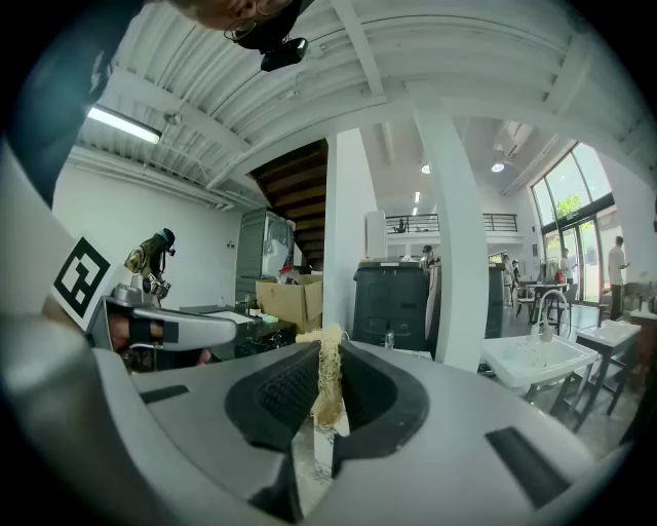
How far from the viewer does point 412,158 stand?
3792mm

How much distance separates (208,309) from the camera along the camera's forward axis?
120.6 cm

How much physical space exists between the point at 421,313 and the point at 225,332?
1.196 m

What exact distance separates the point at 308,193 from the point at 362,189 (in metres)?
0.820

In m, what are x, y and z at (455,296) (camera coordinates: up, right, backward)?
(-0.160, 0.630, -0.657)

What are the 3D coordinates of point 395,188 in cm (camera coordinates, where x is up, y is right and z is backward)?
(273.3, 232.4, -501.6)

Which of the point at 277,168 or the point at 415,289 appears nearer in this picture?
the point at 415,289

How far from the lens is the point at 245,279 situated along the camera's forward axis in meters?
1.724

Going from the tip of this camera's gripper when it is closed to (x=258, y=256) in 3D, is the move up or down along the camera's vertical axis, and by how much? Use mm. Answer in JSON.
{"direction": "up", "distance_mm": 147}

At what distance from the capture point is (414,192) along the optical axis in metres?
4.901

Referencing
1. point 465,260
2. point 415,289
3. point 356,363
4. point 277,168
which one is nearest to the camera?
point 356,363

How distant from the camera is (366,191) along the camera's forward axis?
2.503m

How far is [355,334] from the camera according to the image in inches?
47.04

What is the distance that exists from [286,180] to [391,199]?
455.8 centimetres

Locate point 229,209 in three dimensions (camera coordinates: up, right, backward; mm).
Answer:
(1159, -2108, -2803)

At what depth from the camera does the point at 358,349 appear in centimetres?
9.0

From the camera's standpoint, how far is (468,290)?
2.061 feet

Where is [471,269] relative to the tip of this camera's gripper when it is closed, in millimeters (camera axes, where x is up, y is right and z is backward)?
(28, 718, -521)

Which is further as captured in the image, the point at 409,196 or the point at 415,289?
the point at 409,196

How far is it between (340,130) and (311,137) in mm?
306

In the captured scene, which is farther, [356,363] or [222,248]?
[222,248]

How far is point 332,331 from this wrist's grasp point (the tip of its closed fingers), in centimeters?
0.9

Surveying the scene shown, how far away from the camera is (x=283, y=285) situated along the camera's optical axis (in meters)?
1.095

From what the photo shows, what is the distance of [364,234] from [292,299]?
1520mm

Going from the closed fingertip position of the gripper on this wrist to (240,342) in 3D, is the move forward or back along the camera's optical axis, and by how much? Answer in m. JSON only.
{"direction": "forward", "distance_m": 0.558}

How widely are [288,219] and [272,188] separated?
700 mm

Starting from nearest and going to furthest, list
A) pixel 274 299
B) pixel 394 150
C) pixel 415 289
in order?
pixel 415 289
pixel 274 299
pixel 394 150
